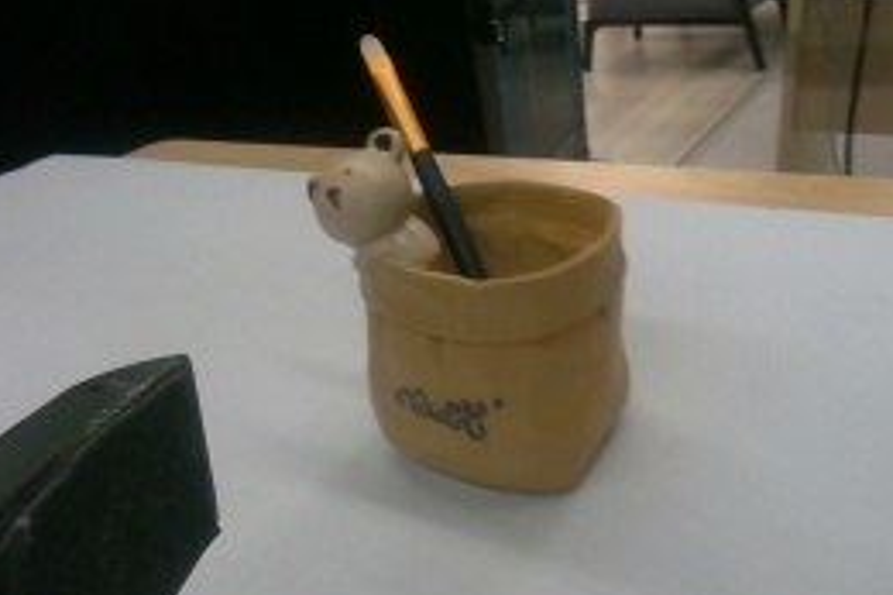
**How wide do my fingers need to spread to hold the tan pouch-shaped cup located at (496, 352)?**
approximately 7.5 centimetres

